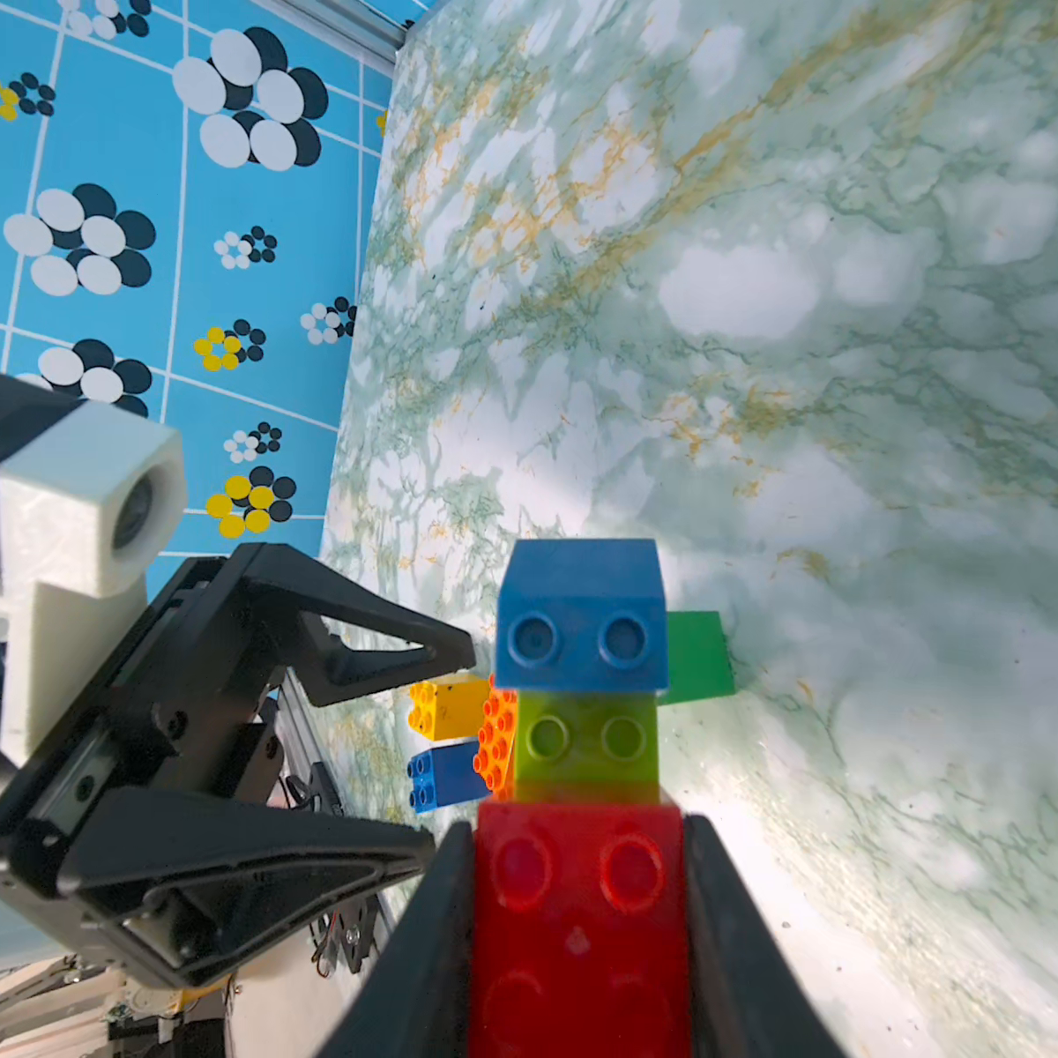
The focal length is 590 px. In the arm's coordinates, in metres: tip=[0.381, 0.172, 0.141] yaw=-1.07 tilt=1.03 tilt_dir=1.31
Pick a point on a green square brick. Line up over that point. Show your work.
Green square brick: pixel (583, 736)
Spot straight below the gripper: (557, 855)
Gap right in the picture ≈ -0.001 m
Gap up in the picture ≈ 0.017 m
Picture right, in the arm's axes = (cos(yaw), sin(yaw)) = (cos(-1.07), sin(-1.07)) = (0.480, -0.877)
Picture up, in the arm's axes = (-sin(yaw), cos(yaw)) = (0.877, 0.480)
Move = gap right · picture right + gap up · picture up = -0.001 · (0.480, -0.877) + 0.017 · (0.877, 0.480) = (0.014, 0.009) m
New position = tip + move = (0.381, 0.172) + (0.014, 0.009) = (0.395, 0.181) m
Length of the move = √(0.014² + 0.009²) = 0.017 m
Lined up before moving (within 0.02 m)? 0.017 < 0.02, so yes
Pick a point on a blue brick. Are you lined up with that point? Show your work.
Blue brick: pixel (583, 607)
Spot straight below the gripper: (557, 855)
Gap right in the picture ≈ 0.000 m
Gap up in the picture ≈ 0.038 m
Picture right, in the arm's axes = (cos(yaw), sin(yaw)) = (cos(-1.07), sin(-1.07)) = (0.480, -0.877)
Picture up, in the arm's axes = (-sin(yaw), cos(yaw)) = (0.877, 0.480)
Move = gap right · picture right + gap up · picture up = 0.000 · (0.480, -0.877) + 0.038 · (0.877, 0.480) = (0.033, 0.018) m
New position = tip + move = (0.381, 0.172) + (0.033, 0.018) = (0.414, 0.190) m
Length of the move = √(0.033² + 0.018²) = 0.038 m
Lined up (within 0.02 m)? 0.038 ≥ 0.02, so no
